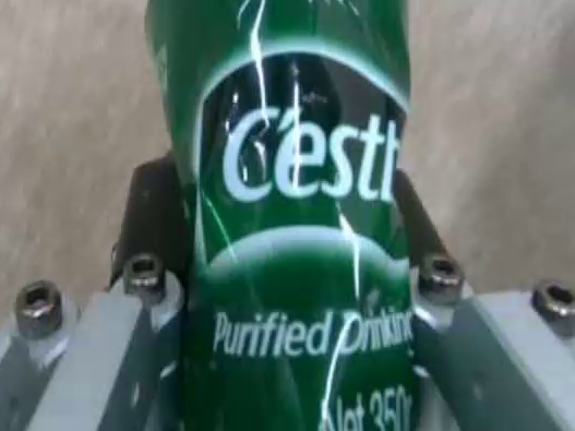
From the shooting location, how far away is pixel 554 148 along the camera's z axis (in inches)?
13.05

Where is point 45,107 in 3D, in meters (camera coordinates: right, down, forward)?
(-0.099, -0.033, 0.204)

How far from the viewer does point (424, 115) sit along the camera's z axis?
29.4 centimetres

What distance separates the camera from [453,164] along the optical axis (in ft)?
0.964

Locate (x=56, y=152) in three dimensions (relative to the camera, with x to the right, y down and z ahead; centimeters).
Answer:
(-9.3, -1.9, 20.2)

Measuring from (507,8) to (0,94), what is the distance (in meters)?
0.297

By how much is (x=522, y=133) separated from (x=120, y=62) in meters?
0.229

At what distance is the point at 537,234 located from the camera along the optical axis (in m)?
0.308

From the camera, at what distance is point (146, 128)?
22.2 cm

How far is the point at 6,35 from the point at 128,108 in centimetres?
5.5

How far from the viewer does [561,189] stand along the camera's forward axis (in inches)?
12.80

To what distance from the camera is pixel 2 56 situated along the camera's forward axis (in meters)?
0.200

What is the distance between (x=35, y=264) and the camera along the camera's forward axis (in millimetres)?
190

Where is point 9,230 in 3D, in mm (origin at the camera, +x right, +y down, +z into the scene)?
(-104, 5, 188)

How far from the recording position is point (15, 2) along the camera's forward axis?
0.208 metres

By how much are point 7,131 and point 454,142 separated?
0.223 meters
